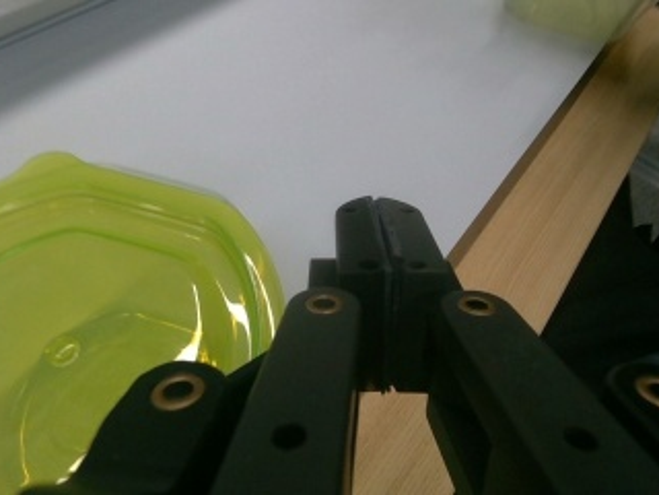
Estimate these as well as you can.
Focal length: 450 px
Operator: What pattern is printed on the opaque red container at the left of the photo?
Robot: The container at the left is actually translucent yellow-green, with no printed pattern visible.
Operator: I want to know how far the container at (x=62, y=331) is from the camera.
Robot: 16.8 cm.
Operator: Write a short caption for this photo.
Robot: Black gripper beside a translucent green container
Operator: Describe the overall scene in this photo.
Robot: A black robotic gripper with closed jaws reaches over a white surface with a light wood-look edge. A translucent yellow-green plastic container sits to the left, and part of another pale greenish object shows at the top right. The area beyond the edge at the right is dark.
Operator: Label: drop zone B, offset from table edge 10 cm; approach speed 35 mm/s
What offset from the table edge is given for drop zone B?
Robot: 10 cm
